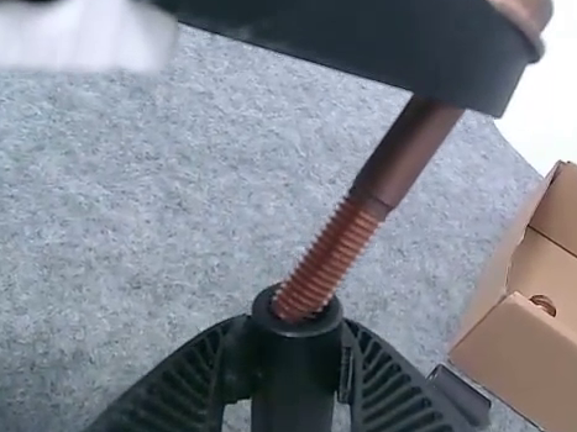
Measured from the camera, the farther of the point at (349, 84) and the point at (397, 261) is the point at (349, 84).
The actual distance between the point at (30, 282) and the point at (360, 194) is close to 21.6 centimeters.
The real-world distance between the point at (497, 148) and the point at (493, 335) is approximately 27.8 centimeters.
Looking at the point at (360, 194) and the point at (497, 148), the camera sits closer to the point at (360, 194).
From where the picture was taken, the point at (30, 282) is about 27.8 centimeters away.
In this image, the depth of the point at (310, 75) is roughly 50.1 centimeters.
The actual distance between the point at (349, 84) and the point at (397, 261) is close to 20.7 centimeters.
